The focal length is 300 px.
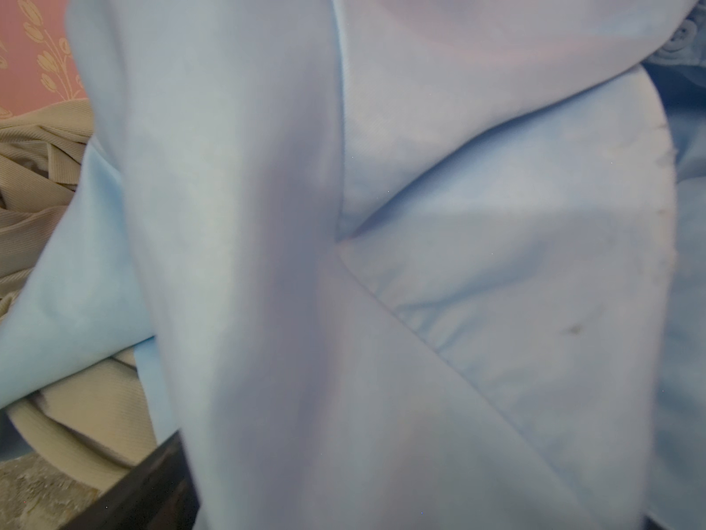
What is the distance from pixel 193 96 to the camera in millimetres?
53

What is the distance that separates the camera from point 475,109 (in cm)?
7.1

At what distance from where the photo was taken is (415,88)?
0.220 ft

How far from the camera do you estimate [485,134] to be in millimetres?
77

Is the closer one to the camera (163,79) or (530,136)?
(163,79)

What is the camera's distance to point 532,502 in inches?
2.67

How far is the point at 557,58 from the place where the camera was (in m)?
0.081

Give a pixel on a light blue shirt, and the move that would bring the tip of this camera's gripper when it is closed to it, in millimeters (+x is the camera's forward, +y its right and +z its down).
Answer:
(482, 230), offset (-23, 32, -56)

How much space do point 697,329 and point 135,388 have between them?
0.702 ft

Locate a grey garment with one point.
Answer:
[0, 220]

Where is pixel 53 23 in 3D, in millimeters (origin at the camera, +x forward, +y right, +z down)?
(358, -363, -274)

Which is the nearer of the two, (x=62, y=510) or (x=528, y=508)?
(x=528, y=508)

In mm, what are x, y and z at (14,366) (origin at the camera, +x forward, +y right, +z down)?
(113, -126, 35)

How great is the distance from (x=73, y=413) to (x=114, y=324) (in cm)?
3.8

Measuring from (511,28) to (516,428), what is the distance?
0.100m

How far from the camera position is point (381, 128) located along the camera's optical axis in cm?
6.5

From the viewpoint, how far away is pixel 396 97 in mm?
65

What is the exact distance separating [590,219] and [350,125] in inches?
2.46

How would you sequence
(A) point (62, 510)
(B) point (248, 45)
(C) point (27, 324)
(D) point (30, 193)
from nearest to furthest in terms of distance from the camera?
(B) point (248, 45) < (C) point (27, 324) < (A) point (62, 510) < (D) point (30, 193)
